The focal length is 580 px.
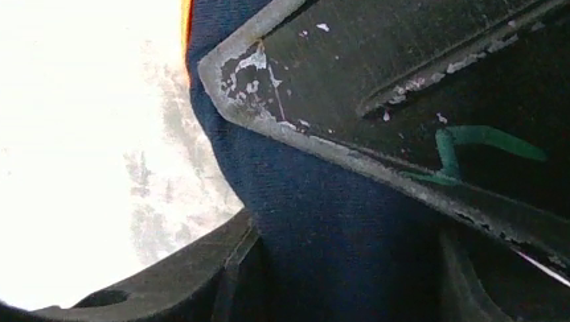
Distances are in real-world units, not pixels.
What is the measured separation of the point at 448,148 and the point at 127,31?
0.092 m

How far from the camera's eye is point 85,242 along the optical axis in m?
0.168

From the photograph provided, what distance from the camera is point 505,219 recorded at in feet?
0.275

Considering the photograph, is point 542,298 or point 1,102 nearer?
point 542,298

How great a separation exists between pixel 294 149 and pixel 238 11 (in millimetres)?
26

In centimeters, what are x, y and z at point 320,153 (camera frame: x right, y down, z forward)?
(0.6, -0.1, 10.0)

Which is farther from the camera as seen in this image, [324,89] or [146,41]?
[146,41]

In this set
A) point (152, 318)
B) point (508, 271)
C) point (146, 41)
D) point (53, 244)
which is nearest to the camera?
point (152, 318)

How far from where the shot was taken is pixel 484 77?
0.260 ft

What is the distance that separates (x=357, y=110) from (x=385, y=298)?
34 millimetres

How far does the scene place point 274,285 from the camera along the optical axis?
0.364 feet

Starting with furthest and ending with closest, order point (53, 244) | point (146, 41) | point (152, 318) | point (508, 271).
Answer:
point (53, 244), point (146, 41), point (508, 271), point (152, 318)

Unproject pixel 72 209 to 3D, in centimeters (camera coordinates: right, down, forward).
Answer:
(-5.5, 1.2, 16.5)

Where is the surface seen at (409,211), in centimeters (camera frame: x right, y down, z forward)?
(2.2, 0.9, 9.9)

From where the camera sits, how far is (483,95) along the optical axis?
8.1 cm

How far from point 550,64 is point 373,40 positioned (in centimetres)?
2.7

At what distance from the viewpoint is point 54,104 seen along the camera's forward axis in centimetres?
15.5

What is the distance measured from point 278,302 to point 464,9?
6.2 centimetres

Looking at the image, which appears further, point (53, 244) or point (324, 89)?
point (53, 244)

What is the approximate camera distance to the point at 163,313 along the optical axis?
66 mm

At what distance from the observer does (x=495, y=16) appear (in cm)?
7.4

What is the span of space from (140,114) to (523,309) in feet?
0.370

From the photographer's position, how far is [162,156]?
0.157 meters
